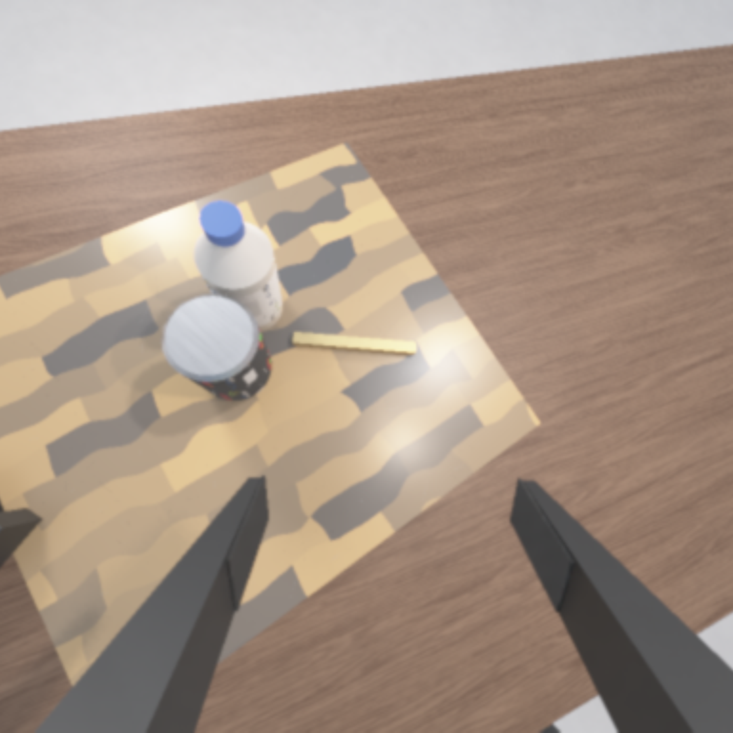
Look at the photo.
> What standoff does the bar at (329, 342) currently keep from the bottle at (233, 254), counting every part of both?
0.026 m
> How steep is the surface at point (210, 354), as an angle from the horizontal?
0°
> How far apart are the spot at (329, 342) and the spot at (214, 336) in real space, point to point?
0.140 m
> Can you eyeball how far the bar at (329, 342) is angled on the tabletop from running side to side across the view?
2°
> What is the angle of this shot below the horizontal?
73°
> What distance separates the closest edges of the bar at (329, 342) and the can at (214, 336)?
0.028 m
